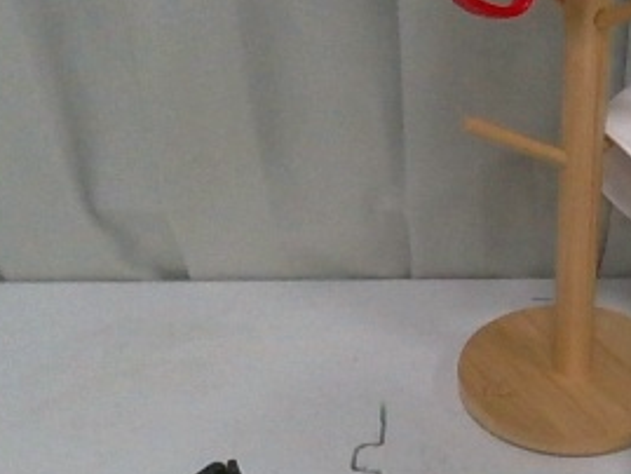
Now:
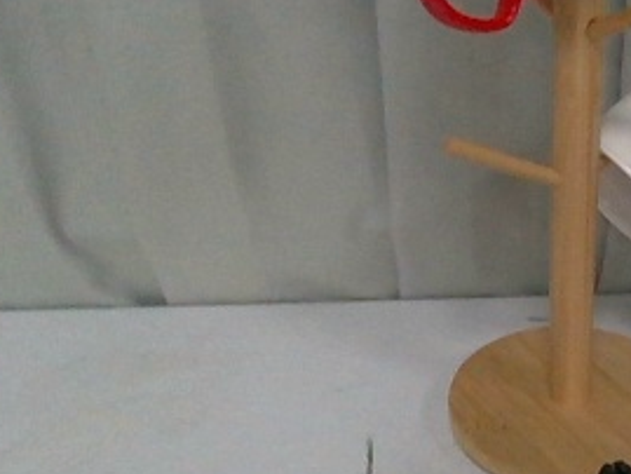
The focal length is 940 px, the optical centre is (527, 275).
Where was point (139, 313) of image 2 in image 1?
[164, 286]
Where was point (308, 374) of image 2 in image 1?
[325, 344]
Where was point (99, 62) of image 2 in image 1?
[138, 44]
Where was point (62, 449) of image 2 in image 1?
[93, 408]
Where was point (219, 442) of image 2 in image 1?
[241, 404]
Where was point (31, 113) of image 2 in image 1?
[71, 92]
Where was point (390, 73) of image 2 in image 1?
[409, 60]
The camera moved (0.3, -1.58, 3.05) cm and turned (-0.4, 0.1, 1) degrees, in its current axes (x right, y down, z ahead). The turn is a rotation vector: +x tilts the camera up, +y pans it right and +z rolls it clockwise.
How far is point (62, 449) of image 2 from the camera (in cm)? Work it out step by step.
Match in image 1: (93, 408)
Lens distortion: small
Corrected for the turn = (93, 408) rotated by (0.4, -0.1, -1) degrees = (94, 409)
Shift in y = 409 - 449 = -40 px
Pixels from centre = 409 - 275 = 134 px
Depth = (focal length * move down - pixels from centre * move ahead) / shift = (940 * (-1.58) - 134 * 3.05) / (-40) = (-1485.2 - 408.7) / (-40) = -1893.9 / (-40) = 47.3 cm
